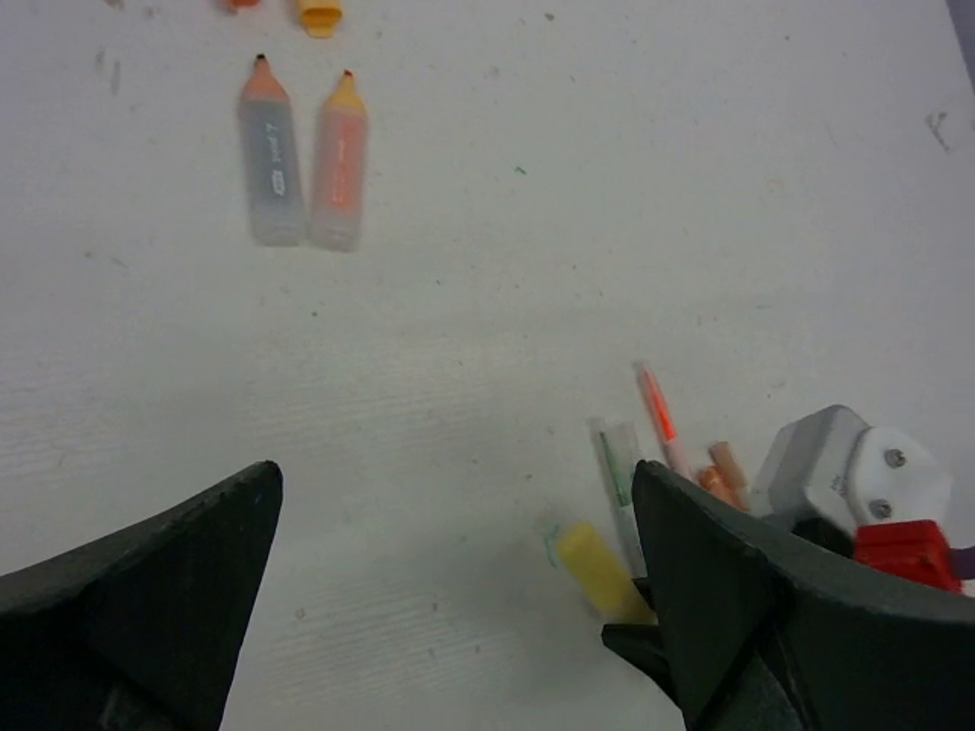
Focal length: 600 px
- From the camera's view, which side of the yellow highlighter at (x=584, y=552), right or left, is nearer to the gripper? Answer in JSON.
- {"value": "left"}
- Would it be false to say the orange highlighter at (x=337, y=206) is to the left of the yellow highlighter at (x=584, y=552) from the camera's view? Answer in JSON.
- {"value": "no"}
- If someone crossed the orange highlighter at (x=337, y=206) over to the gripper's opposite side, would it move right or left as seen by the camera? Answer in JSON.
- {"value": "right"}
